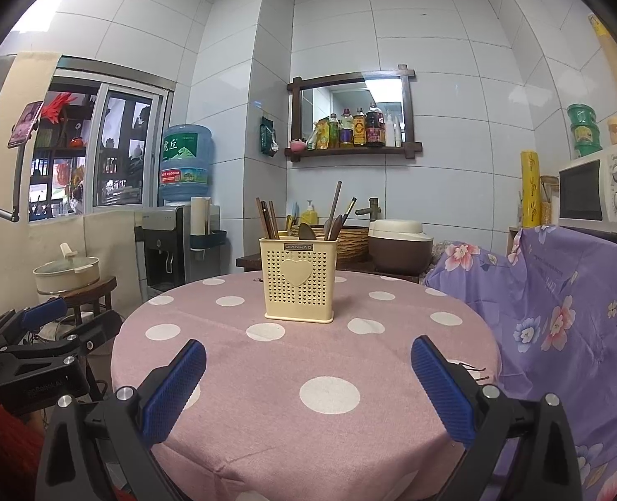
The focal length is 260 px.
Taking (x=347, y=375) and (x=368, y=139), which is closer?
(x=347, y=375)

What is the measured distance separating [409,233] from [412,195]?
0.51m

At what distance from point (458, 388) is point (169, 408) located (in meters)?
0.10

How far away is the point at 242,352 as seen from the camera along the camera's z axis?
348 millimetres

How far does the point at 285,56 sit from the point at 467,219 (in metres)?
1.50

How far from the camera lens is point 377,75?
115.2 cm

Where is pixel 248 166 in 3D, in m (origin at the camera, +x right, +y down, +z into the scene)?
(-0.293, -0.414, 1.168)

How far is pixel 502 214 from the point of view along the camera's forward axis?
1019mm

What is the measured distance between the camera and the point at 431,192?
1175 millimetres

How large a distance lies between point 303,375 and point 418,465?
18.3cm

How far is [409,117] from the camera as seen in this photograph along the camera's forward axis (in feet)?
3.72

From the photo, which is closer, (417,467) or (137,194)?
(417,467)

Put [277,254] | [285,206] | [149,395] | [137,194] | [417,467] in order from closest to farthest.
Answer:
[149,395], [417,467], [277,254], [137,194], [285,206]

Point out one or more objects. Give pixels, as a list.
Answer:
- purple floral cloth (565, 320)

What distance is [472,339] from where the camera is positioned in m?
0.36

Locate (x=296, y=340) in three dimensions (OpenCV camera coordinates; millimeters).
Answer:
(-19, 145, 392)

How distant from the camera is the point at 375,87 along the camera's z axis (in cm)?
121.0

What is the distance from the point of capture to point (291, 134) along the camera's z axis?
143.2 cm
